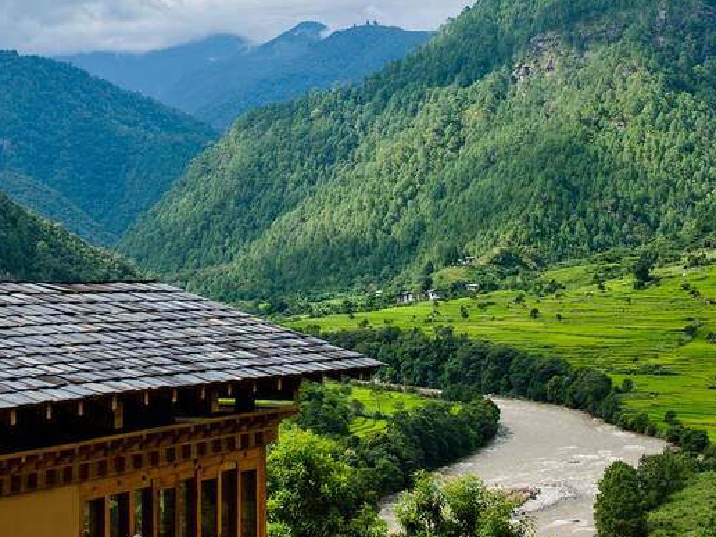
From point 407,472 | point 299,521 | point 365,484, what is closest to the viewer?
point 299,521

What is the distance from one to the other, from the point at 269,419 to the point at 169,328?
4.50 ft

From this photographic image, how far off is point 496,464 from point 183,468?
65237mm

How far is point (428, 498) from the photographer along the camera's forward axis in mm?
21059

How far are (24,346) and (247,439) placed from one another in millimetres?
3040

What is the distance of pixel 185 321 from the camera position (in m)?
14.8

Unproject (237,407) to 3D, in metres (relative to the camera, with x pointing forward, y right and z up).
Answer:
(14.54, -1.22, -1.39)

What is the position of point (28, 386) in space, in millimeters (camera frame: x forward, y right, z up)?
(10984, -2528, -904)

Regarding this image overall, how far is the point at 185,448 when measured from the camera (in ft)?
44.0

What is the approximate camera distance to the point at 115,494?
41.3 feet

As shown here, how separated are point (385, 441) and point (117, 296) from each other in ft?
190

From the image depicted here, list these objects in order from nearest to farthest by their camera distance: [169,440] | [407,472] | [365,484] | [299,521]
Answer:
[169,440] → [299,521] → [365,484] → [407,472]

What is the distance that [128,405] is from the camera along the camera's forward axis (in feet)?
41.4

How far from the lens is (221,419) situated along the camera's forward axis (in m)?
13.8

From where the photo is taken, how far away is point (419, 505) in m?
21.1

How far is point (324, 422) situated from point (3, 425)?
63106 millimetres

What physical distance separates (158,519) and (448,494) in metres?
8.47

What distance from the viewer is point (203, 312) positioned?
15444 millimetres

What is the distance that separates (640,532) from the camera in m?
59.2

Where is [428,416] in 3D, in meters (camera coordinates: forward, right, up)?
(78.51, 3.67, -7.95)

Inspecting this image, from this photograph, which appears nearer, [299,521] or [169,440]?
[169,440]
